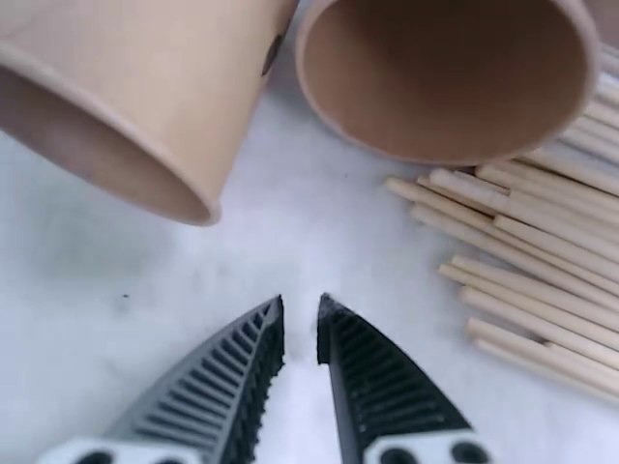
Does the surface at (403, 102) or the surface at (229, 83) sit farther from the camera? The surface at (403, 102).
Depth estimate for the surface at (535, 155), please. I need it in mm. 144mm.
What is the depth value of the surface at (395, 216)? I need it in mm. 144mm.
